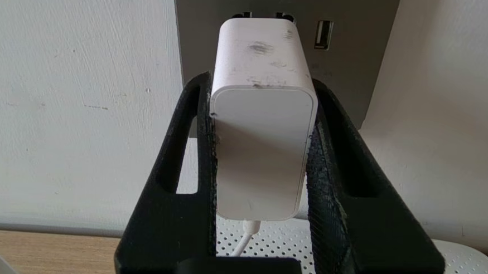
Q1. Width across the white adapter near [263, 147], please. I need it in mm.
A1. Around 30 mm across.

Q2. Please identify which of the dark grey wall socket near [358, 35] and the flat white router near [469, 269] is nearest the camera.
A2. Going with the dark grey wall socket.

Q3. how long the white adapter near [263, 147] is, in mm?
A3. Roughly 72 mm at its longest.

Q4. Please report the distance between the lens and the white adapter near [263, 147]. I need it in mm.
A4. 111 mm from the camera.

